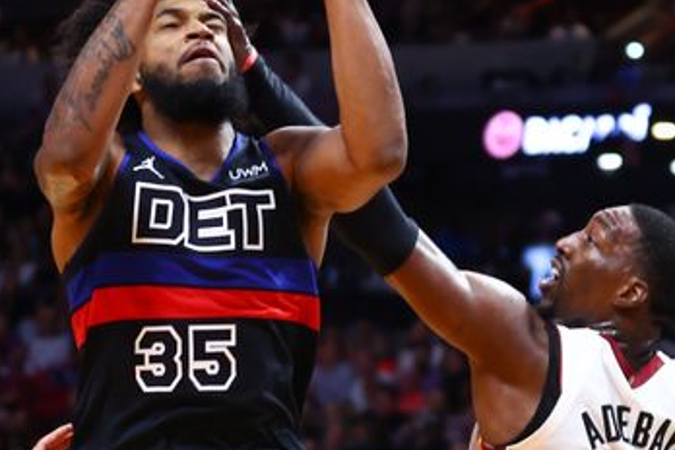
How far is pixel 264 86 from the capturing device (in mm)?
5600

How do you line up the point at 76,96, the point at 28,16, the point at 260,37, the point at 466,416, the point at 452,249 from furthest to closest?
the point at 28,16 → the point at 260,37 → the point at 452,249 → the point at 466,416 → the point at 76,96

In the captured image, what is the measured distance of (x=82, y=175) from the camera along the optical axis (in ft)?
16.3

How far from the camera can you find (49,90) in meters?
25.2

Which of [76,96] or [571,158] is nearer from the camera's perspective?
[76,96]

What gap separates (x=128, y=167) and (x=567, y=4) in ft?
77.6

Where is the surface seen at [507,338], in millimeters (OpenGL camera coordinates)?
(410, -275, -5365)

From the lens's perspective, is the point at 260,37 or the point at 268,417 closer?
the point at 268,417

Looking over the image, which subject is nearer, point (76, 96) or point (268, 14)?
point (76, 96)

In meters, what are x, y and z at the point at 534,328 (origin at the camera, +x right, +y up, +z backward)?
(0.48, -0.25, -5.42)

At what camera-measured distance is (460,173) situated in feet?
70.7

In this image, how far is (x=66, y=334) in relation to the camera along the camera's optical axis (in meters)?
20.7

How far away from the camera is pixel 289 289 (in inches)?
202

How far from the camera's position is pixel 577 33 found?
23932mm

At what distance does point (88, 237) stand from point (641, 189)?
1547cm

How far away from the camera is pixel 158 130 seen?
531 cm

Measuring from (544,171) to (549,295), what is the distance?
15257mm

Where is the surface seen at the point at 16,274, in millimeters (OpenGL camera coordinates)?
(-3180, -491, -22277)

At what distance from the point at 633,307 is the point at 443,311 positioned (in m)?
0.55

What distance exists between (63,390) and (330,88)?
5422 mm

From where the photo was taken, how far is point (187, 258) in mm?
5070

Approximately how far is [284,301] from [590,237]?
986 millimetres

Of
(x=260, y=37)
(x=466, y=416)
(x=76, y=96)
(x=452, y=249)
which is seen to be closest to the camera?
(x=76, y=96)
